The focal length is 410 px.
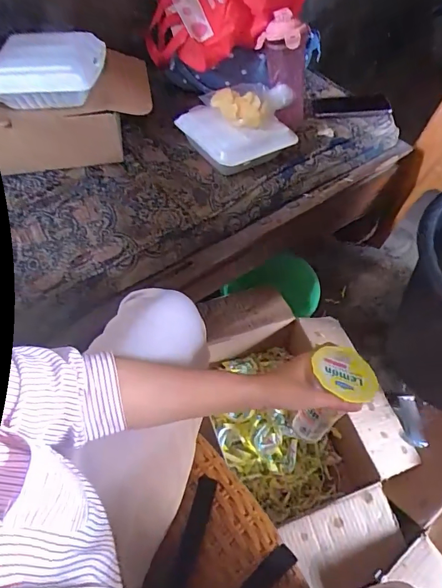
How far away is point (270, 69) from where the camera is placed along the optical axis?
854 mm

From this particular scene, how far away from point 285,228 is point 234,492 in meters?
0.500

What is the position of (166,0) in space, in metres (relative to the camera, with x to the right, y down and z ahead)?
(-0.114, -0.620, 0.862)

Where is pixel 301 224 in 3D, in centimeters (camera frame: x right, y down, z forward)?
(17.0, -14.7, 86.3)

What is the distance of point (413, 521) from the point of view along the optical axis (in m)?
0.674

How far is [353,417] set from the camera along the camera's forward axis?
738 millimetres

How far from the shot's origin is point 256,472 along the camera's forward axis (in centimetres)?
76.8

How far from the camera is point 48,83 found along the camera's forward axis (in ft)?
2.178

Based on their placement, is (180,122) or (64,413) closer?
(64,413)

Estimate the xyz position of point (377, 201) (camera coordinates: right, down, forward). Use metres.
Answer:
(0.413, -0.245, 1.079)

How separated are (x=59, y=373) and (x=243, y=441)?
0.490 metres

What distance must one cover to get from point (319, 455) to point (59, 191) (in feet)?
2.306

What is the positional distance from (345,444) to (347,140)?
2.022ft

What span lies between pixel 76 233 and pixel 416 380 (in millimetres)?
764

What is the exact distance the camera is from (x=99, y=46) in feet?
2.430

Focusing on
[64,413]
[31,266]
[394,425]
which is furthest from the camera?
[394,425]

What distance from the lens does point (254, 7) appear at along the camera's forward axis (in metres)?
0.780

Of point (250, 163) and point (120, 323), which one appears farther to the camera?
point (250, 163)

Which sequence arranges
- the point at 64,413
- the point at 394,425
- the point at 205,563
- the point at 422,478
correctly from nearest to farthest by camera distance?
the point at 64,413, the point at 205,563, the point at 422,478, the point at 394,425

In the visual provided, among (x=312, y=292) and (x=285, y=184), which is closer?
(x=285, y=184)

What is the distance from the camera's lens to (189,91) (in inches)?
37.49

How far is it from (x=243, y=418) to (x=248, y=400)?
0.393 meters

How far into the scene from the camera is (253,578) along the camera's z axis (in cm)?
43.4
